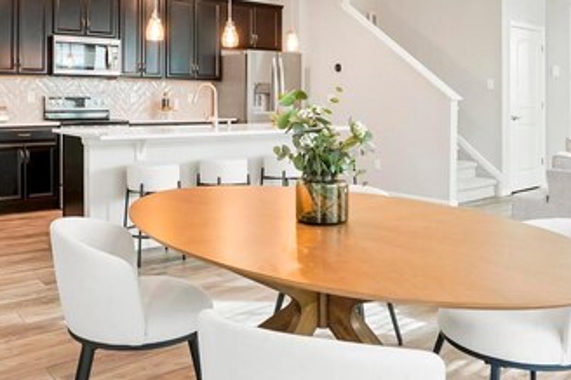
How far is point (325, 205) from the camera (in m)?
1.879
